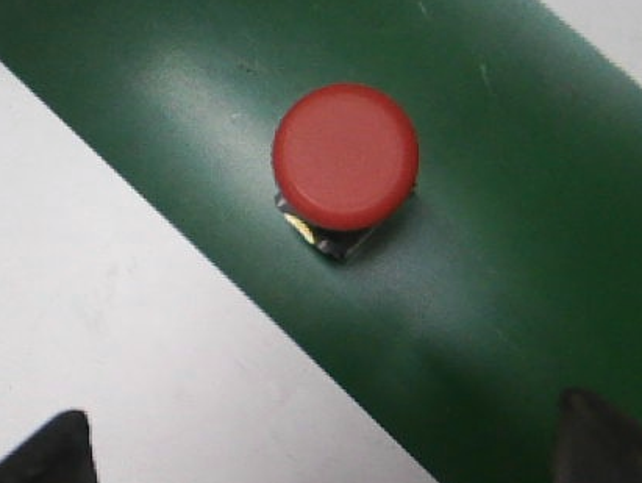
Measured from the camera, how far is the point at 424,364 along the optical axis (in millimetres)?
261

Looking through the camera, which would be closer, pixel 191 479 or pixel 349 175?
pixel 349 175

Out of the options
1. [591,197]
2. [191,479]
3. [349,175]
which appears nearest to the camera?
[349,175]

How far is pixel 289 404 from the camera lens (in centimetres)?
33.1

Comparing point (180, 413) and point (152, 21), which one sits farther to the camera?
point (180, 413)

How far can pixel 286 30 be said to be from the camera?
0.28 m

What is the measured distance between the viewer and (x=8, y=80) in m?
0.35

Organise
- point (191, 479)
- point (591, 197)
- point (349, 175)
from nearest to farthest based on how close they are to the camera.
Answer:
point (349, 175)
point (591, 197)
point (191, 479)

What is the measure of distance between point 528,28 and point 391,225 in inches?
3.31

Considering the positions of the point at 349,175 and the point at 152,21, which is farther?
the point at 152,21

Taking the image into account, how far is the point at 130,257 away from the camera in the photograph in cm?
34.0

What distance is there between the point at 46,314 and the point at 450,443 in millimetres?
186

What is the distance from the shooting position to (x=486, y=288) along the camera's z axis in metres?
0.26

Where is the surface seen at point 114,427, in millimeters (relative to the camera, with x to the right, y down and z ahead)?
(-89, 80, 332)

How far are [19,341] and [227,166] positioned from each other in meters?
0.14

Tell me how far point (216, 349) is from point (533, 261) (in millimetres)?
144

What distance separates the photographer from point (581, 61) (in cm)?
26.9

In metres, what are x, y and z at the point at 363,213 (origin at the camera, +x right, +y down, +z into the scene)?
(0.010, -0.007, 0.184)

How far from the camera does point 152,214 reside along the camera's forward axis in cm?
34.1

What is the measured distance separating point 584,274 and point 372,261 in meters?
0.07

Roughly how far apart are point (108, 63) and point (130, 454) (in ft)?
0.54

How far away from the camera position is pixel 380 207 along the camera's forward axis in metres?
0.18

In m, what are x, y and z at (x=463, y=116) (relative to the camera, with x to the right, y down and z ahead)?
(0.050, -0.044, 0.270)
